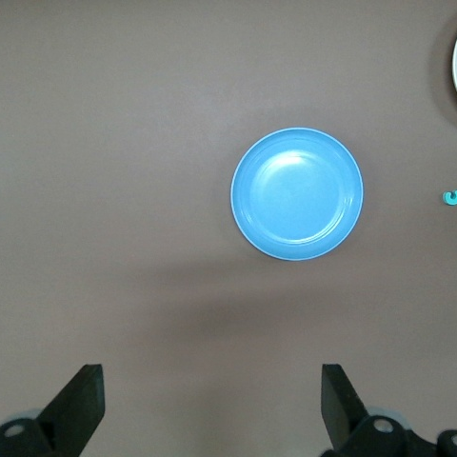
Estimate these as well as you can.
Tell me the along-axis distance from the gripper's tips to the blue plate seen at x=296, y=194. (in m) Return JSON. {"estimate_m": 0.410}
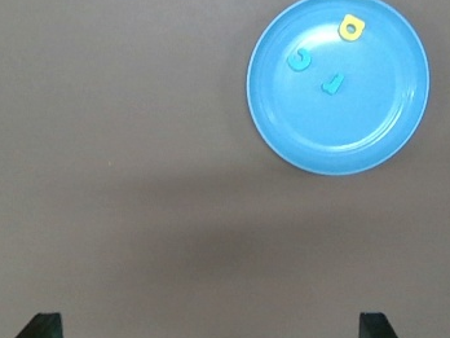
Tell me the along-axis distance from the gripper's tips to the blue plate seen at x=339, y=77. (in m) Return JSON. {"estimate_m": 0.399}
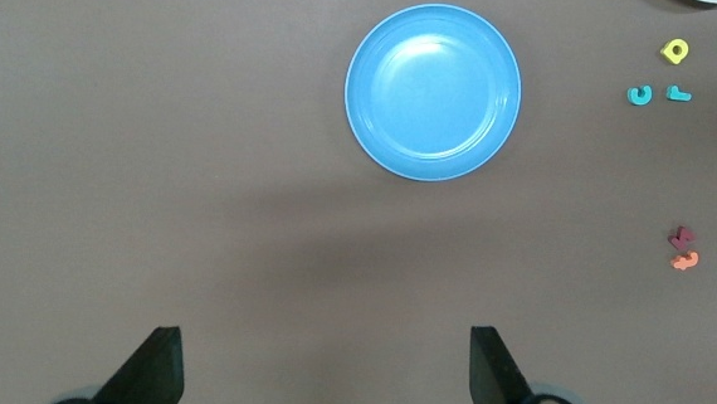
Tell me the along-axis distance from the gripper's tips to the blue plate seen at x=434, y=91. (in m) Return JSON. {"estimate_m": 0.407}
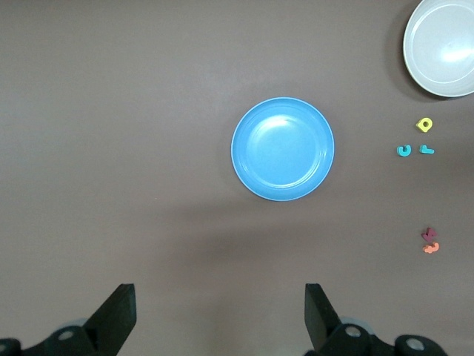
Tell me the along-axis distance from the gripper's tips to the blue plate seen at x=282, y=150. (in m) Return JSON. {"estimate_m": 0.409}
